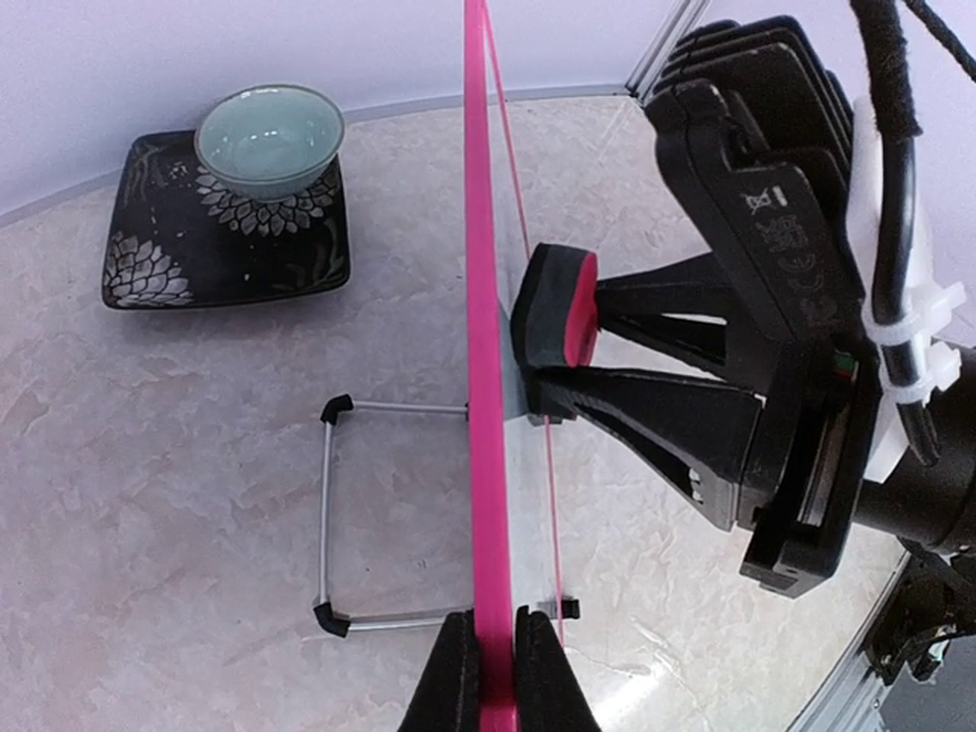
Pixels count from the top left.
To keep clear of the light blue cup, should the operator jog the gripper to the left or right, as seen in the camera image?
Right.
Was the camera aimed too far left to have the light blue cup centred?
No.
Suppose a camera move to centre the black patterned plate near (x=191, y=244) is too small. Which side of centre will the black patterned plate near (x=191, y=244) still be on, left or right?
Left.
